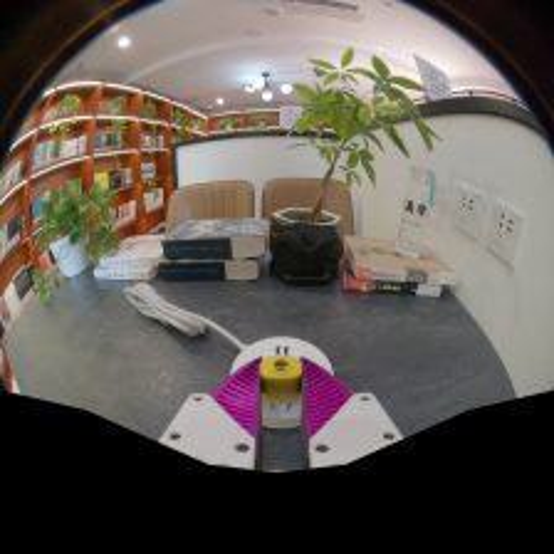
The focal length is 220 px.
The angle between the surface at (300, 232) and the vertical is 12°.
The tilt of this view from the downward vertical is 60°.
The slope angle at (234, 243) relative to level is 81°.
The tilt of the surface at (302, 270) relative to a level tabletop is 83°.
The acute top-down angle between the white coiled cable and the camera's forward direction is 66°.
